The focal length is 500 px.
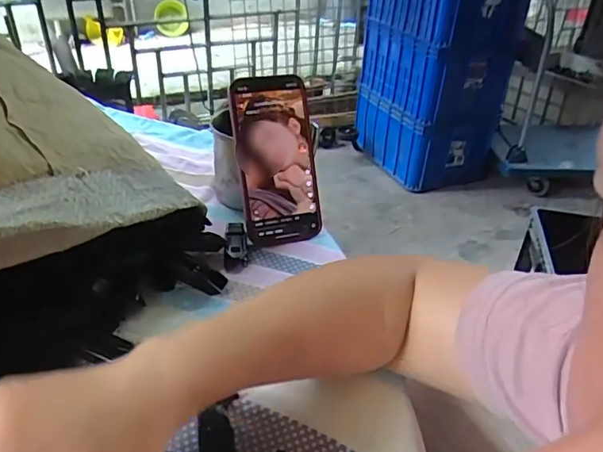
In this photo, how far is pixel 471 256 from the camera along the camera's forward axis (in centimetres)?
195.5

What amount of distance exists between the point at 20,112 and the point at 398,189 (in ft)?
7.089

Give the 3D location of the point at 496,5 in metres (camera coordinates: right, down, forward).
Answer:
(0.755, -0.859, 2.011)

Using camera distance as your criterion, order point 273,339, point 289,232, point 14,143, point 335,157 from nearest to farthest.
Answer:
point 273,339
point 14,143
point 289,232
point 335,157

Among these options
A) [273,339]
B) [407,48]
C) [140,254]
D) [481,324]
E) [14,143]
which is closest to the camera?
[273,339]

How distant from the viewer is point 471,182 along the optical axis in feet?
8.092

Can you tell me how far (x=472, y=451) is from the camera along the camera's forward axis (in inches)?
15.41

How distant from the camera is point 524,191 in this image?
237.3 cm

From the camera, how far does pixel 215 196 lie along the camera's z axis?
1.848ft

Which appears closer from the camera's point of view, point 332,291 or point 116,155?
point 332,291

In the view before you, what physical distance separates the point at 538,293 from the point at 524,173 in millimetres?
2247

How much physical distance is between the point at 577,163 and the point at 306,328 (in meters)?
2.472

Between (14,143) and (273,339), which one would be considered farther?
(14,143)

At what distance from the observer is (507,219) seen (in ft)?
7.215

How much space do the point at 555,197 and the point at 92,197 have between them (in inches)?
93.38

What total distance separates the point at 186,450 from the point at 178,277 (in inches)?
6.06

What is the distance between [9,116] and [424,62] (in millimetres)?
1979

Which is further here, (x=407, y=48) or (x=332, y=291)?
(x=407, y=48)

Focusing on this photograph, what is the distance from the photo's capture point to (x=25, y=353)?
0.333 metres

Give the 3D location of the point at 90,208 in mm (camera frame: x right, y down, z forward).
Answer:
(-155, -13, 356)

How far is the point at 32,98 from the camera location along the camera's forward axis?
0.398 meters

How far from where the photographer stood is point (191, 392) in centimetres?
24.5

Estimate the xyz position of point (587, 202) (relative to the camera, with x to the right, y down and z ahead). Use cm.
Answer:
(127.3, -10.5, 233.7)
